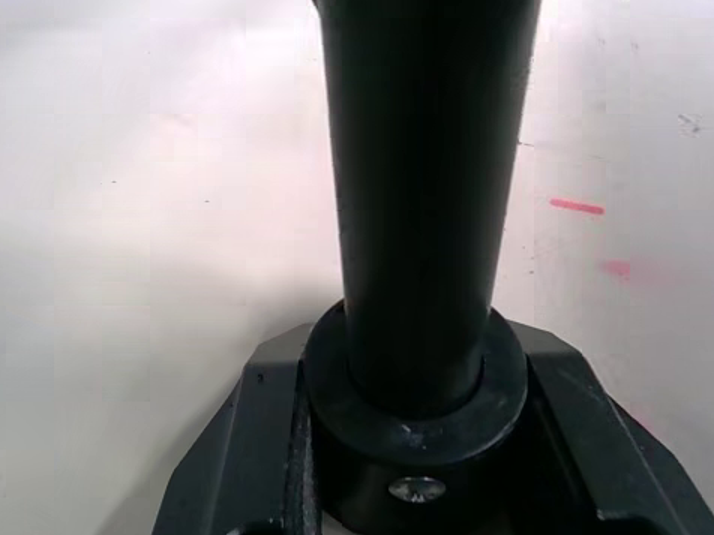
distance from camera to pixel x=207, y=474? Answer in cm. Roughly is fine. That's 6 cm.
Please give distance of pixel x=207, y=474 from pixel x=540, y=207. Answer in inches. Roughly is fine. About 4 in apart.
